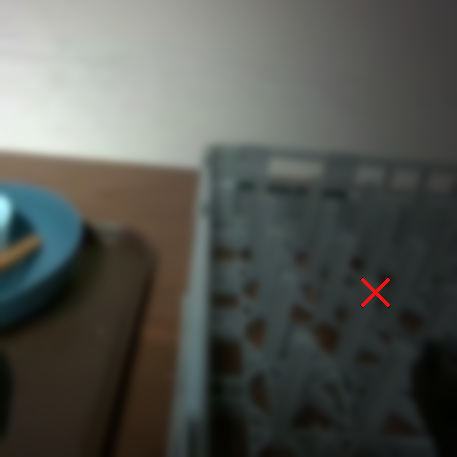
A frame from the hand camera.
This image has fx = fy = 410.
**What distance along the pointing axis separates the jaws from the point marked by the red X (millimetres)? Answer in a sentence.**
Counting only the direction the gripper points, the point marked by the red X is ahead of the jaw tips by 147mm.

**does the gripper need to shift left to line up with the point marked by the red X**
No.

